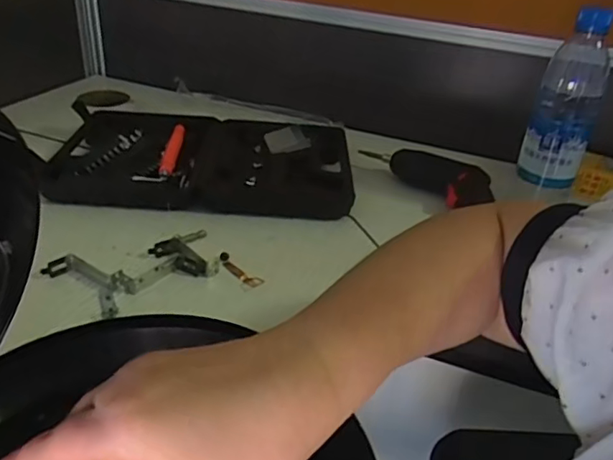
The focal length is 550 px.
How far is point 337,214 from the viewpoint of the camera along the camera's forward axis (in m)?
0.595

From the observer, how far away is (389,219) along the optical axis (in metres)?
0.630

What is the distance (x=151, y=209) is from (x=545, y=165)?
41.8cm

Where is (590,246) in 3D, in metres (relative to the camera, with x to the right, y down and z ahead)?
(0.140, 0.008, 0.271)

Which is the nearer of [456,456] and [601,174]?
[456,456]

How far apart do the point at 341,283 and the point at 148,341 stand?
15.3cm

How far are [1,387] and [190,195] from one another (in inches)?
10.97

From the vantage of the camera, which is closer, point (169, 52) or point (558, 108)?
point (558, 108)

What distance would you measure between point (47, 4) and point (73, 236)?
18.16 inches

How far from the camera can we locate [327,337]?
0.769 ft

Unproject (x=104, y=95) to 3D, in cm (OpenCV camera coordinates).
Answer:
(-30.6, -20.4, 83.0)

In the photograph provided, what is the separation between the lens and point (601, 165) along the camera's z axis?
66.0cm

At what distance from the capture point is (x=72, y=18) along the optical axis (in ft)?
2.903

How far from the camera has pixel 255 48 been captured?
2.720 ft

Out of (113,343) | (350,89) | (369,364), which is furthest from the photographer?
(350,89)

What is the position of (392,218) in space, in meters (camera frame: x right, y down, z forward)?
(0.099, -0.014, 0.631)

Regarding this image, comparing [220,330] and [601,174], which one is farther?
[601,174]

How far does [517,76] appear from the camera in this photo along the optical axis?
715 mm

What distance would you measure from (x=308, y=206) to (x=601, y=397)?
0.385 metres

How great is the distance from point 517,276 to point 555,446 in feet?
0.923

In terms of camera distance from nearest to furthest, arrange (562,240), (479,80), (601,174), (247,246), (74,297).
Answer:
(562,240)
(74,297)
(247,246)
(601,174)
(479,80)

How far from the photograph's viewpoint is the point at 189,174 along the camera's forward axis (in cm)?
63.1

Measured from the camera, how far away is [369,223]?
0.630 meters
